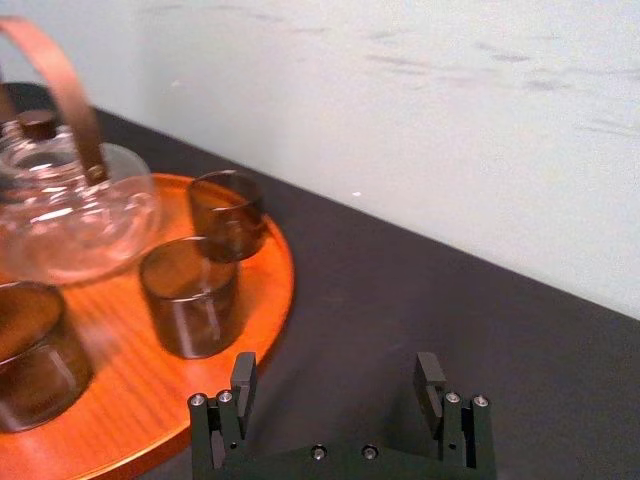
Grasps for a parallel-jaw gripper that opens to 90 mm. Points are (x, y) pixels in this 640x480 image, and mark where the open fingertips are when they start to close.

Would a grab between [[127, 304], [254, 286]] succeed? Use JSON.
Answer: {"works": true}

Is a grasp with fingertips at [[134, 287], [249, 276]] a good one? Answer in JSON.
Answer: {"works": true}

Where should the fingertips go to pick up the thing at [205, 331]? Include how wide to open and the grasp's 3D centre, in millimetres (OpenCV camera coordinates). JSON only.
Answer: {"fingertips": [[127, 307], [254, 284]], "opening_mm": 88, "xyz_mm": [-92, 35, 281]}

